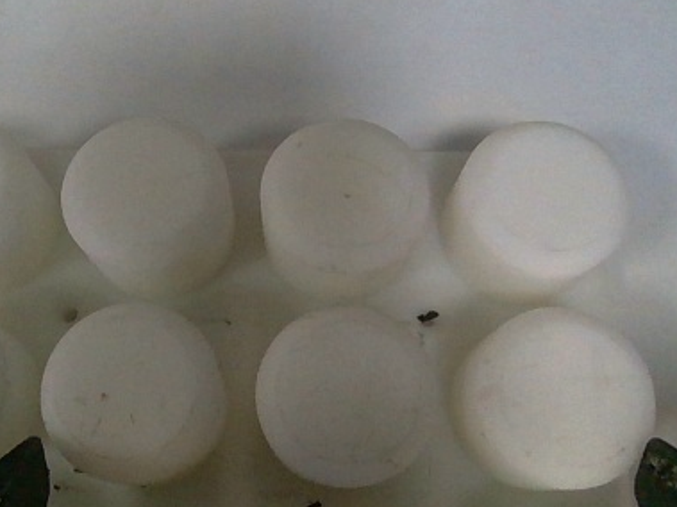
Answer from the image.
Work out whether the spot at pixel <451, 72> or the spot at pixel <165, 147> is the more distant one.
Options: the spot at pixel <451, 72> | the spot at pixel <165, 147>
the spot at pixel <451, 72>
If I'm looking through this camera, how far away is the spot at pixel <311, 268>?
Options: 4.1 inches | 0.9 inches | 8.6 inches | 1.9 inches
4.1 inches
How far away from the viewer does the spot at pixel <234, 272> sit?
Options: 4.5 inches | 2.4 inches
4.5 inches
the camera and the spot at pixel <149, 324> more than 1.9 inches apart?
Options: Yes | No
Yes
Estimate depth: the spot at pixel <252, 274>.
Options: 4.5 inches | 9.6 inches
4.5 inches
For this image, determine the depth of the spot at pixel <50, 473>.
Options: 8.2 inches | 1.9 inches | 4.0 inches
4.0 inches
The spot at pixel <234, 272> and the spot at pixel <252, 274>: distance?
0.1 inches
The spot at pixel <165, 147> is how far from the spot at pixel <451, 72>?
Options: 4.1 inches | 2.3 inches | 1.3 inches
2.3 inches
